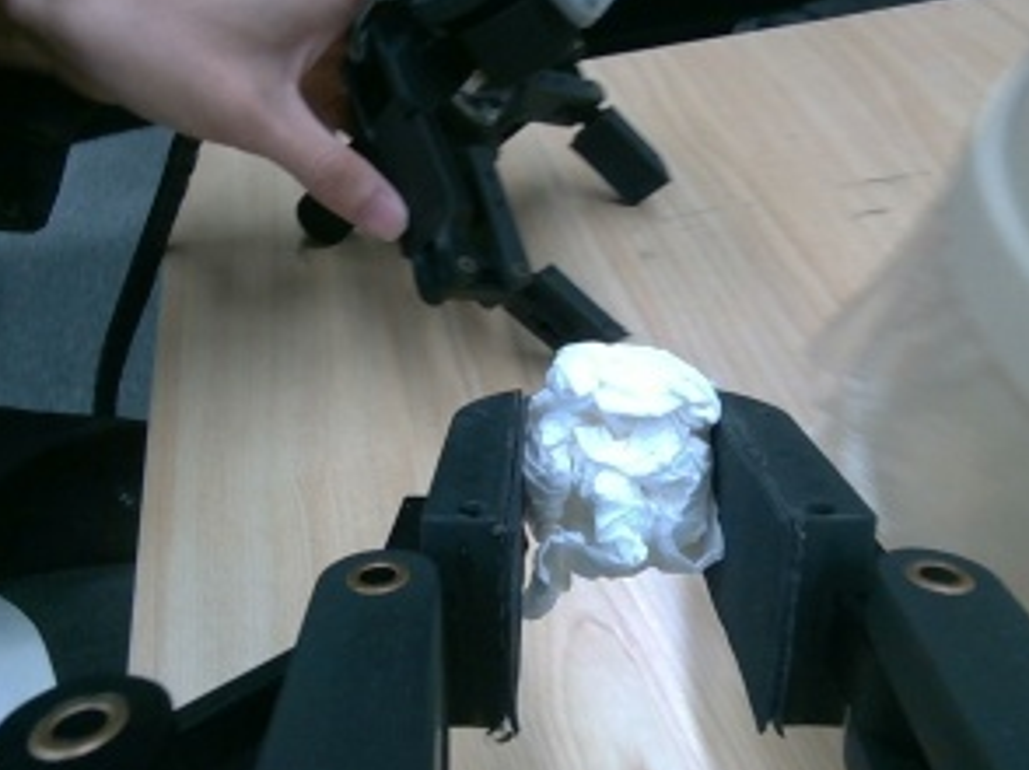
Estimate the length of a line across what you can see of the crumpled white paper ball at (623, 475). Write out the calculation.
Real size ≈ 3.1 cm
Edges: (623, 344), (623, 575)
Size in pixels = 575 - 344 = 231 px
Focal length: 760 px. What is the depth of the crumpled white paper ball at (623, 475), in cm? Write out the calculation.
Distance = focal length · real size / size in pixels = 760 · 3.1 / 231 = 10.2 cm
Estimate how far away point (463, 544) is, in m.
0.074
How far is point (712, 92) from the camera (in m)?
0.391
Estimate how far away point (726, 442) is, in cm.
9.2
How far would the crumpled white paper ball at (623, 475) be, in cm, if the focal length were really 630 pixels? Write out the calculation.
Distance = focal length · real size / size in pixels = 630 · 3.1 / 231 = 8.5 cm
